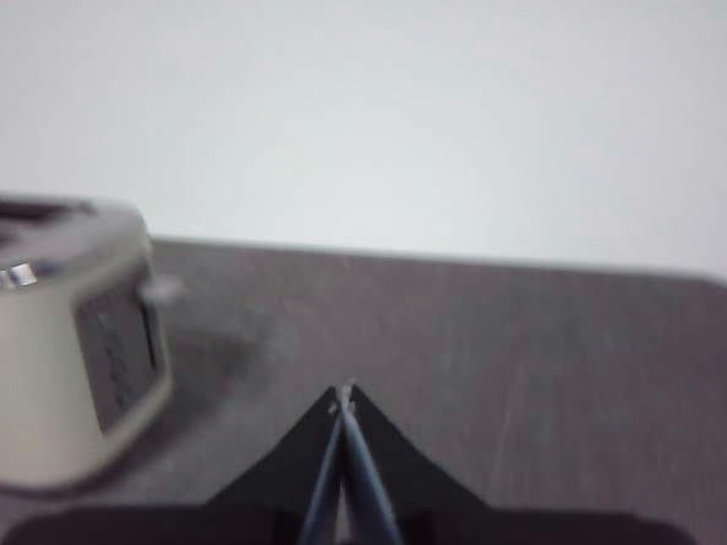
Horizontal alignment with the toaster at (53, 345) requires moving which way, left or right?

left

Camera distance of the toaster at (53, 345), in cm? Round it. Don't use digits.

thirty-four centimetres

